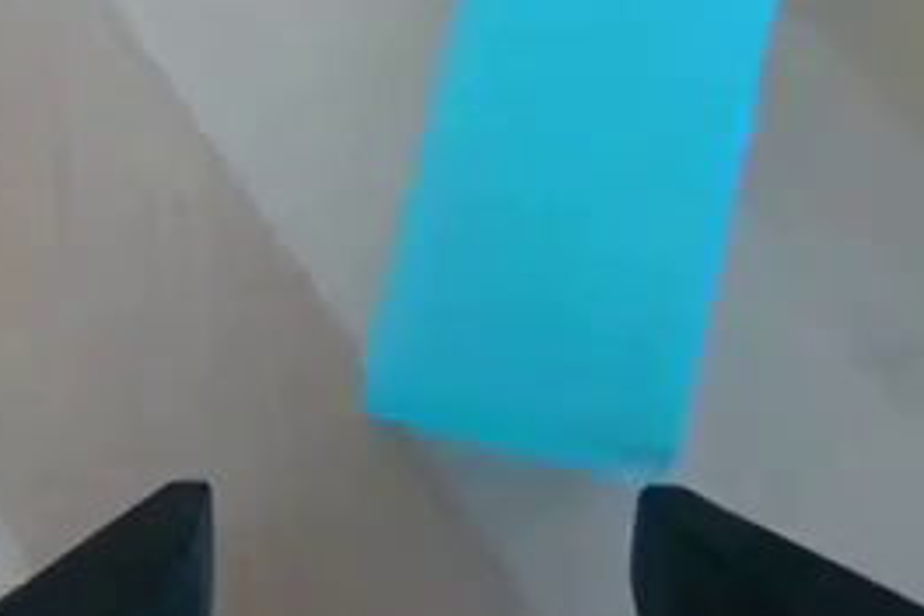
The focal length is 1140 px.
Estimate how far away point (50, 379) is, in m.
0.14
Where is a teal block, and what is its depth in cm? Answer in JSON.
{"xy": [582, 155], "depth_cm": 10.7}
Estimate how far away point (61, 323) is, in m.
0.14
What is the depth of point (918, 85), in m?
0.13
